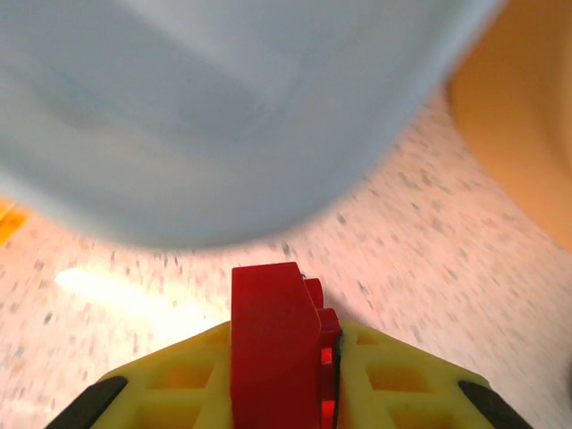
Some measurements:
the spot at (455, 162) z-depth	6 inches
Euclidean the red lego at (273, 344)–the spot at (239, 172)	3 inches
the spot at (381, 89) camera distance	5 inches
the spot at (158, 12) depth (from camera)	4 inches
